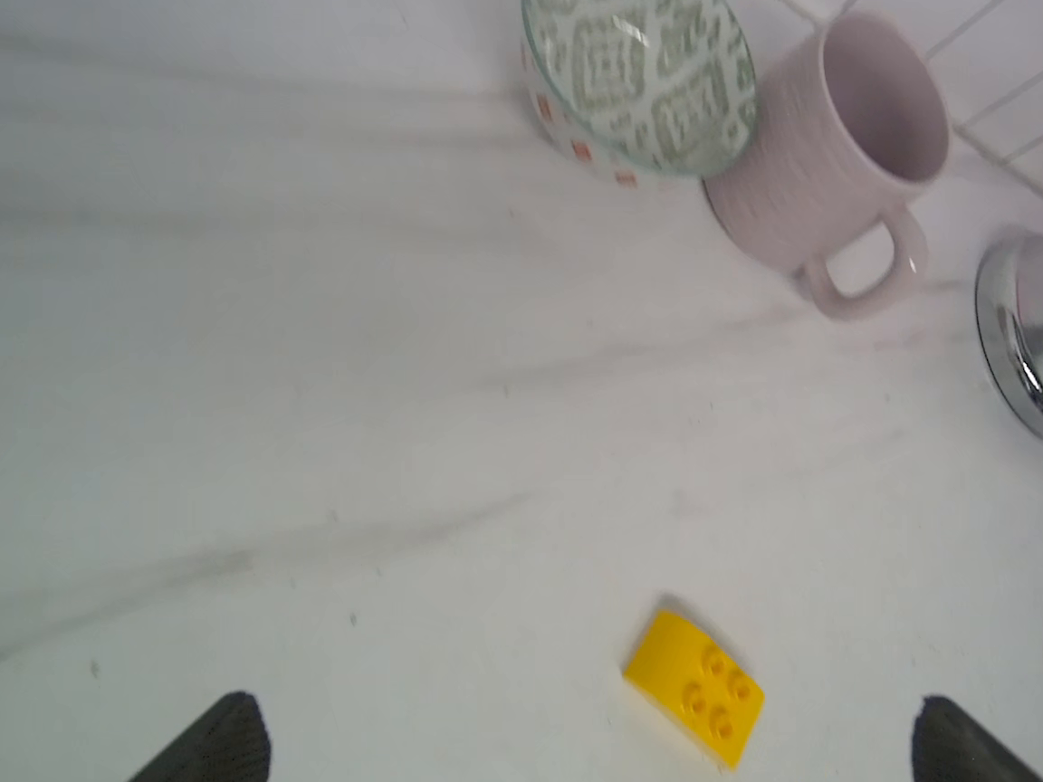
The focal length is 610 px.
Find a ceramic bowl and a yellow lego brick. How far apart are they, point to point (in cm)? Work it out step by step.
Ceramic bowl: pixel (639, 73), depth ~ 30.8 cm
Yellow lego brick: pixel (682, 669), depth ~ 25.4 cm
Difference in the image plane ~ 25.8 cm
Depth difference = 30.8 - 25.4 = 5.4 cm
Total distance = sqrt(difference in the image plane**2 + depth difference**2) = sqrt(25.8**2 + 5.4**2) = 26.4 cm
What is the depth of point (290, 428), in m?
0.221
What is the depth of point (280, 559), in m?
0.211
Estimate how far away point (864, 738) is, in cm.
30.8
